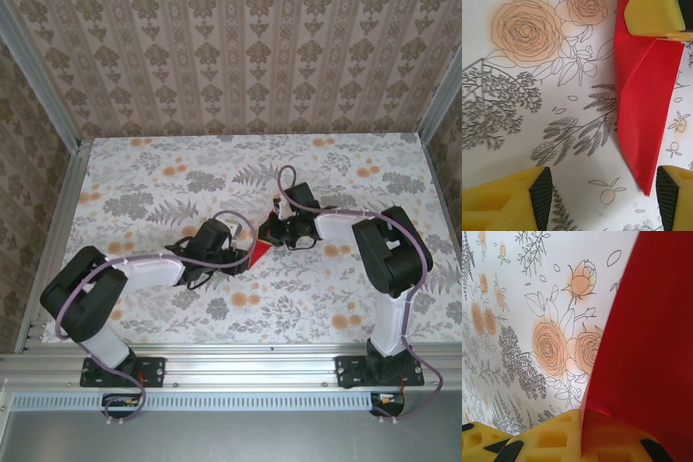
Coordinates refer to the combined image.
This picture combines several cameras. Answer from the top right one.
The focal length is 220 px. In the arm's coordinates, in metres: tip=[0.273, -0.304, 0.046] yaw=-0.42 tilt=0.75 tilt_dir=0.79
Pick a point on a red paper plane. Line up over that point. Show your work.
Red paper plane: at (644, 99)
Going straight down, the gripper lands at: (586, 169)
Gap right in the image ≈ 0.036 m
Gap up in the image ≈ 0.041 m
Image right, in the arm's axes = (cos(yaw), sin(yaw)) = (cos(-0.42), sin(-0.42)) = (0.913, -0.408)
Image up, in the arm's axes = (-sin(yaw), cos(yaw)) = (0.408, 0.913)
Move = gap right × image right + gap up × image up = 0.036 × (0.913, -0.408) + 0.041 × (0.408, 0.913) = (0.050, 0.023) m
Goal = tip + move = (0.273, -0.304) + (0.050, 0.023) = (0.323, -0.281) m
Length of the move = √(0.050² + 0.023²) = 0.055 m
Lined up to begin with (within 0.02 m)? 0.055 ≥ 0.02, so no
